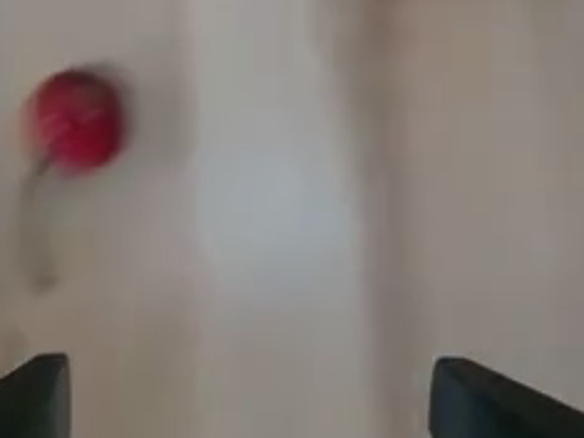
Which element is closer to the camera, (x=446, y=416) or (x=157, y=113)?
(x=446, y=416)

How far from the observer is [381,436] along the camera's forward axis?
0.206 meters

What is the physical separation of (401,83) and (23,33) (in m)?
0.094

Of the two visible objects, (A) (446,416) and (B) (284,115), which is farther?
(B) (284,115)

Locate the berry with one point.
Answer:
(75, 118)

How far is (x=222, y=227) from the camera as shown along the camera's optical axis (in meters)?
0.197

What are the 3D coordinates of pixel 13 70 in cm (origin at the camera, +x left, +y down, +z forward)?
(6.6, -3.5, 18.5)

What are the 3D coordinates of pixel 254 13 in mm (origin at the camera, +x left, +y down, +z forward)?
(10, -50, 201)

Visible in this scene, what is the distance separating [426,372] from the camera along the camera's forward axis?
0.688ft

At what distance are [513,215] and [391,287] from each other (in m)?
0.038

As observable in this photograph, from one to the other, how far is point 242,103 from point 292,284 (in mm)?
46

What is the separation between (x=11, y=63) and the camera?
0.605 ft

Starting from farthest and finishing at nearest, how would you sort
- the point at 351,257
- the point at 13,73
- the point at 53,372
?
1. the point at 351,257
2. the point at 13,73
3. the point at 53,372

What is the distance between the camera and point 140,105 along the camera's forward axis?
0.192m

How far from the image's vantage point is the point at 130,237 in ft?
0.625

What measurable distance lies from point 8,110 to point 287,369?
9.2 cm

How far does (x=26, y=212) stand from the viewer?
0.184 metres

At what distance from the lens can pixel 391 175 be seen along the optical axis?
8.22 inches
